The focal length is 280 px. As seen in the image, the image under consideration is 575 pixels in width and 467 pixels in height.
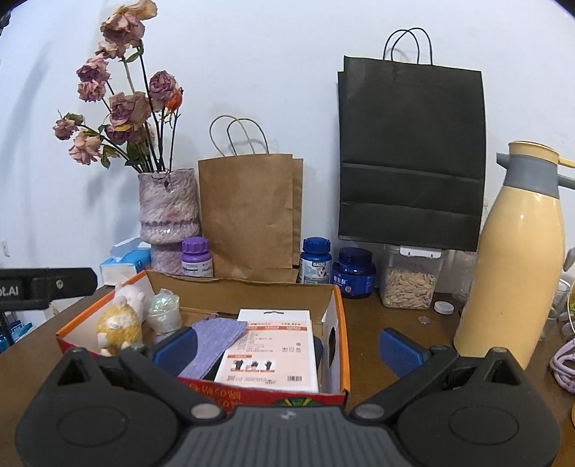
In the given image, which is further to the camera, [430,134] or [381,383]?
[430,134]

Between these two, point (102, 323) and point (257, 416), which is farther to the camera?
point (102, 323)

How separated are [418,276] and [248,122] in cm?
45.1

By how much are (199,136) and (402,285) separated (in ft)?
1.705

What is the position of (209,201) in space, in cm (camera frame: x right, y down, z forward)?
(-15.9, -6.7, 55.4)

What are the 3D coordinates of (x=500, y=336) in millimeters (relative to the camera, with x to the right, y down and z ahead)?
(274, 123, 261)

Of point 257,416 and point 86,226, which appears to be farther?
point 86,226

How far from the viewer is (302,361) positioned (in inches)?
9.89

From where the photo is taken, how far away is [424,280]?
44.8cm

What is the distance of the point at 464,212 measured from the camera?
15.57 inches

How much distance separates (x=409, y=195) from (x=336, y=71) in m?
0.295

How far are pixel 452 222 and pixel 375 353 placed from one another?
247 mm

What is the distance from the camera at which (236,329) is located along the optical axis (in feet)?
0.953

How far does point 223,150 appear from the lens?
0.576 metres

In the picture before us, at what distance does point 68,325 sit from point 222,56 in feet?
1.946

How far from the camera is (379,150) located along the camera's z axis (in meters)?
0.418

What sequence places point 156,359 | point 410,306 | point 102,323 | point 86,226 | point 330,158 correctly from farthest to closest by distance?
point 86,226 → point 330,158 → point 410,306 → point 102,323 → point 156,359

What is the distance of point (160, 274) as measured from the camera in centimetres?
43.2

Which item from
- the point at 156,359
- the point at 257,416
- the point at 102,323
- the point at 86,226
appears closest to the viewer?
the point at 257,416

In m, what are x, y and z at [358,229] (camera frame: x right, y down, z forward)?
(0.115, -0.007, 0.444)

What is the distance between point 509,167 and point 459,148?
0.115 meters

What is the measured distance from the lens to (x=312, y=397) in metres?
0.189

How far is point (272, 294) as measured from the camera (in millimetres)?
414
